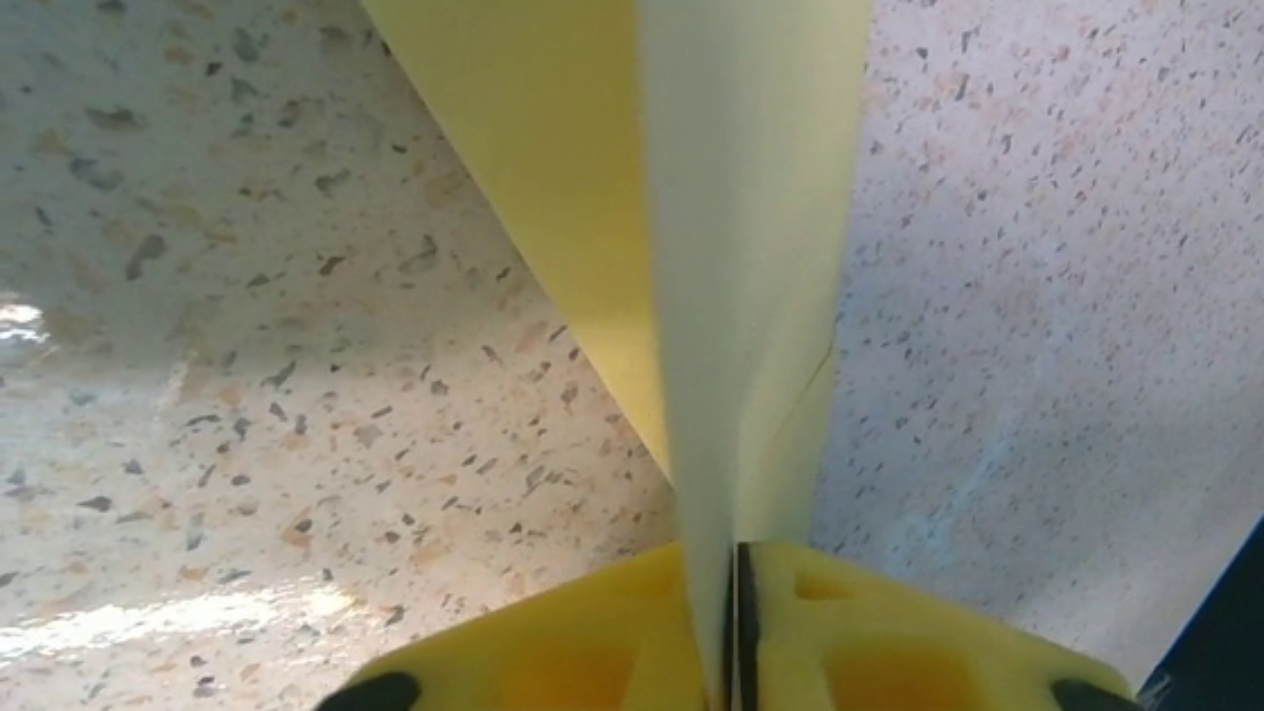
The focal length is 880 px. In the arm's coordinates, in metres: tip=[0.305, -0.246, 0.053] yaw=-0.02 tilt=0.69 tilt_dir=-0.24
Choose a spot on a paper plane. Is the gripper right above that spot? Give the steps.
Paper plane: pixel (745, 57)
Where the gripper would land: (540, 369)
Error right in the picture ≈ 0.029 m
Error up in the picture ≈ 0.040 m
Picture right, in the arm's axes = (cos(yaw), sin(yaw)) = (cos(-0.02), sin(-0.02)) = (1.000, -0.020)
Picture up, in the arm's axes = (-sin(yaw), cos(yaw)) = (0.020, 1.000)
Move = error right × picture right + error up × picture up = 0.029 × (1.000, -0.020) + 0.040 × (0.020, 1.000) = (0.030, 0.039) m
Goal = tip + move = (0.305, -0.246) + (0.030, 0.039) = (0.335, -0.207) m
Distance to move = √(0.030² + 0.039²) = 0.049 m
Lined up (within 0.02 m)? 0.049 ≥ 0.02, so no
